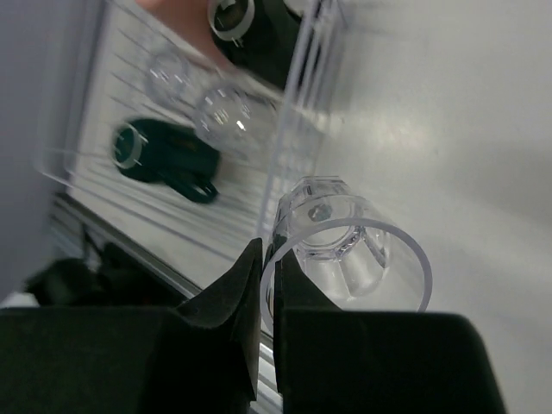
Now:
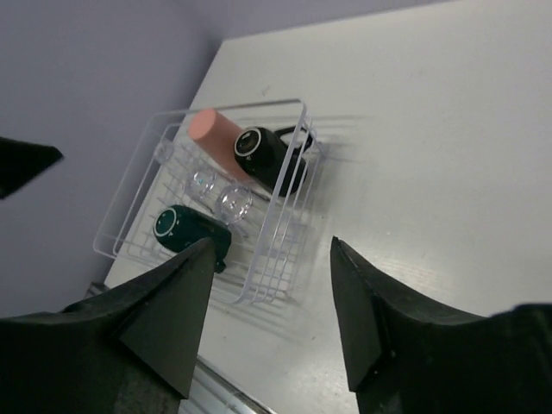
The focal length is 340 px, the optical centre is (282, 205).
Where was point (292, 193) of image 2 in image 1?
[302, 87]
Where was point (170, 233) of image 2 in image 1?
[135, 161]
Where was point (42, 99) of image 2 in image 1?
out of view
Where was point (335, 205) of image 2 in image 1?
[363, 104]
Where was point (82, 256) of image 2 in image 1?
[32, 171]
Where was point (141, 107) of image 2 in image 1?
out of view
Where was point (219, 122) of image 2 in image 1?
out of view
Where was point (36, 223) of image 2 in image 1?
out of view
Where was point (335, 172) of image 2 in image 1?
[364, 52]
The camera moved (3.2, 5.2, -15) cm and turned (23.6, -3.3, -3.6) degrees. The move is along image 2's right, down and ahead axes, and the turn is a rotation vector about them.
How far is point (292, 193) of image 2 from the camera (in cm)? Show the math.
Match in image 1: (302, 87)
Lens distortion: small
With the camera's turn undone = (302, 87) rotated by (-23.6, 3.3, 3.6) degrees = (323, 233)
Disparity in y = 233 - 193 = 40 px
Pixels from centre = 233 - 205 = 28 px
Depth = (focal length × move down - pixels from centre × move ahead) / disparity = (340 × 5.2 - 28 × (-15)) / 40 = (1768 - (-420)) / 40 = 2188 / 40 = 54.7 cm
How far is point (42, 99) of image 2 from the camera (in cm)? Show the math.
Match in image 1: out of view, so can't triangulate
Depth by eye ≈ 67.0 cm
